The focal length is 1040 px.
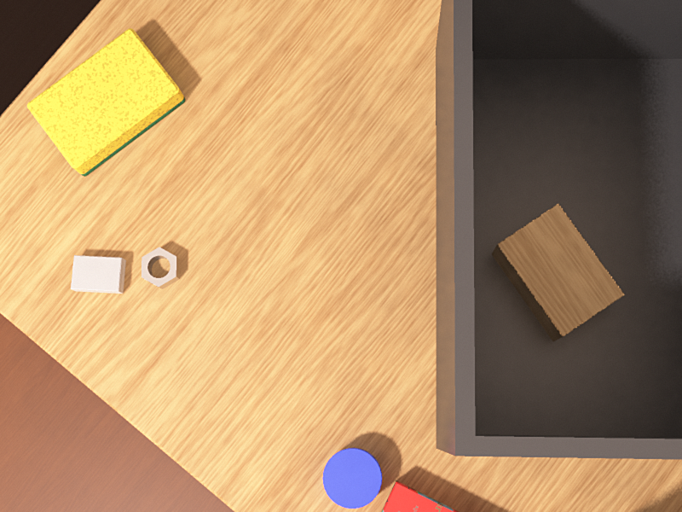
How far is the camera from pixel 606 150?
2.534 ft

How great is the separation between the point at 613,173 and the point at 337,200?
205 millimetres

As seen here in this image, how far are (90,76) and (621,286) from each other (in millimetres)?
419

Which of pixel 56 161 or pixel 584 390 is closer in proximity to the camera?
pixel 584 390

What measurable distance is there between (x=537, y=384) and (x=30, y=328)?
1.228ft

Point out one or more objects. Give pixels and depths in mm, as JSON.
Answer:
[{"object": "nut", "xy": [152, 259], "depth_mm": 768}, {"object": "block", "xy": [556, 272], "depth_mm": 717}]

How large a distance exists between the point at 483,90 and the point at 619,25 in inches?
4.42

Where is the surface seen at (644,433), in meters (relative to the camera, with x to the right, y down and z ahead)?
(0.215, 0.125, 0.738)

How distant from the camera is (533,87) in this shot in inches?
30.83

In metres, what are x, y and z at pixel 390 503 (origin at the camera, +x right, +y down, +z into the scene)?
(0.034, 0.169, 0.715)

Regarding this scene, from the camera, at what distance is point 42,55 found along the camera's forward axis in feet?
4.155

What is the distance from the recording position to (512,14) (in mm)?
702

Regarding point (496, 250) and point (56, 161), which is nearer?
point (496, 250)

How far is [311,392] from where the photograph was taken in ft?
2.481

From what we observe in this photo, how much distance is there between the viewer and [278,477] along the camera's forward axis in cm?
74.7

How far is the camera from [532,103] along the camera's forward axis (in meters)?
0.781

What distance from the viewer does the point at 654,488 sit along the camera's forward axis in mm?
734
